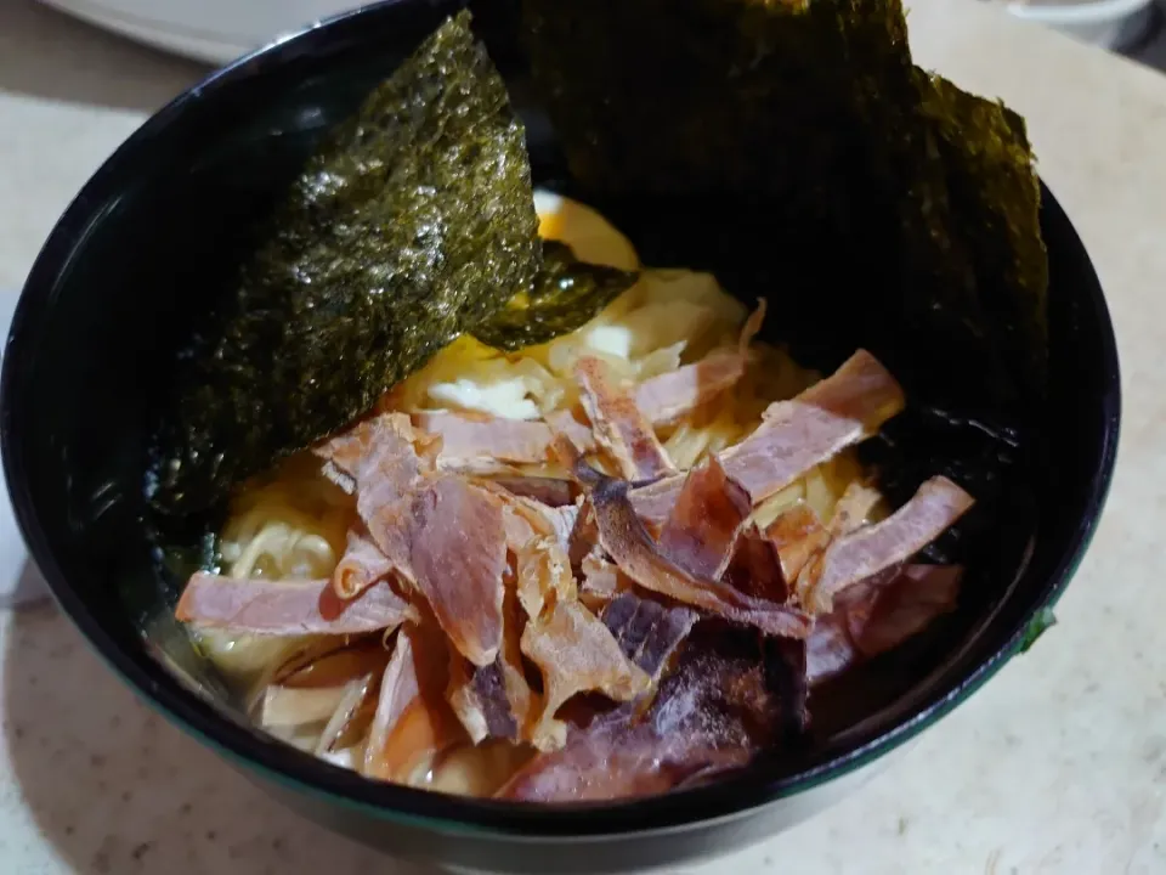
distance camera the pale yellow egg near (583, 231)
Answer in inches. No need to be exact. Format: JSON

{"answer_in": 11}

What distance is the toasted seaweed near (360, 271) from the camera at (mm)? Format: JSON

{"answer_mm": 245}

